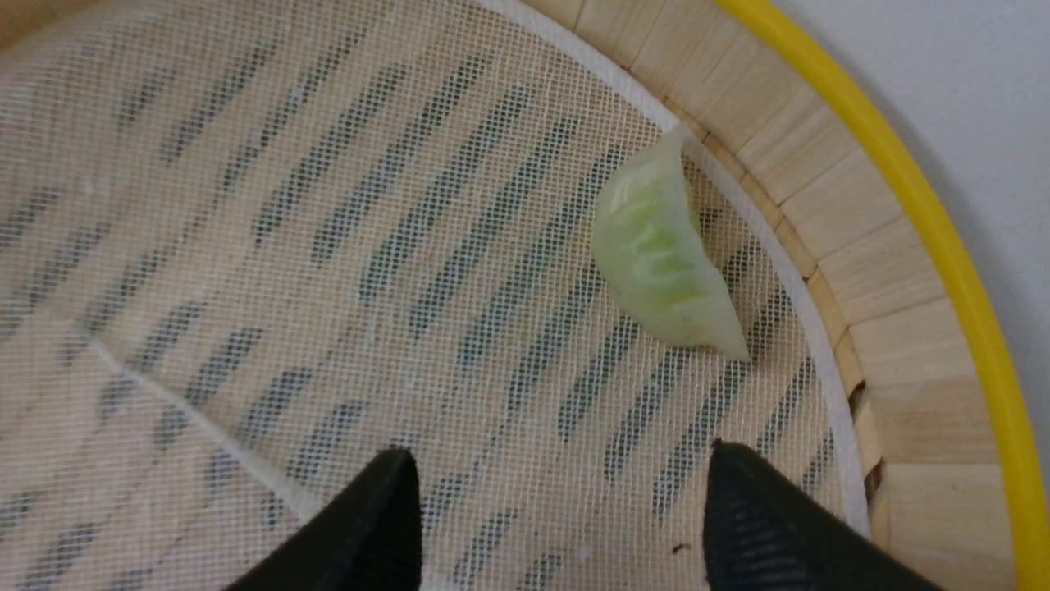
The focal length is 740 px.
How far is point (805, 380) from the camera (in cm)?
16.7
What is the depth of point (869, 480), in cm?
16.3
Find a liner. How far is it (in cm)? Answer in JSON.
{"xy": [327, 247], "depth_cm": 16.0}
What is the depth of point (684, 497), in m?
0.158
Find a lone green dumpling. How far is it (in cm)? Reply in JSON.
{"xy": [660, 263], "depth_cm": 16.0}
